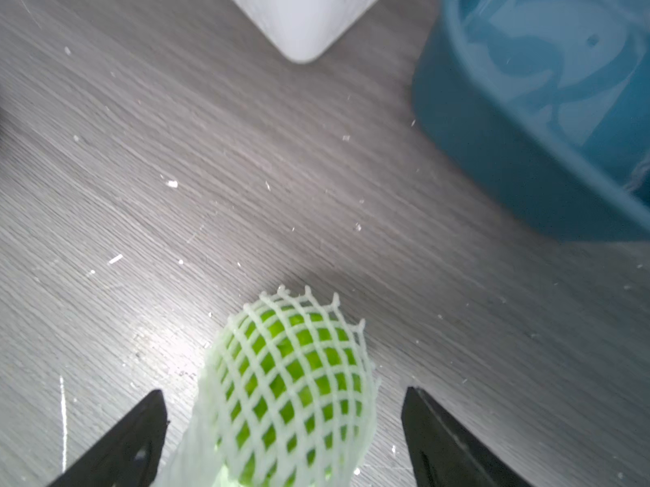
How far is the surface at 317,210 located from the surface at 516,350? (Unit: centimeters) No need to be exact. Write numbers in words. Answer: fourteen centimetres
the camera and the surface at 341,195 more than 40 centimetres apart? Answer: no
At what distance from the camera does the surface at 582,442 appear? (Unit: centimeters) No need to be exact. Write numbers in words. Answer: seventeen centimetres
